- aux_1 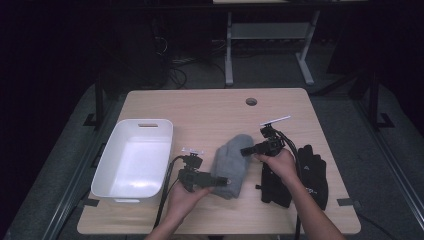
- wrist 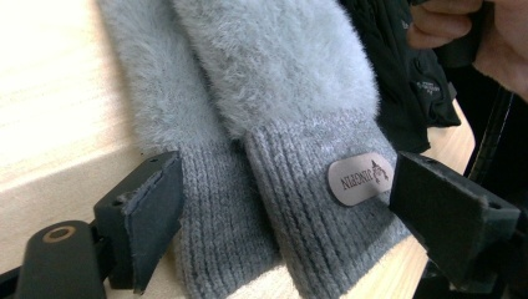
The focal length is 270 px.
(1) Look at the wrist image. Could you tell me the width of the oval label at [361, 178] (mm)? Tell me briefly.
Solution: 27 millimeters or so.
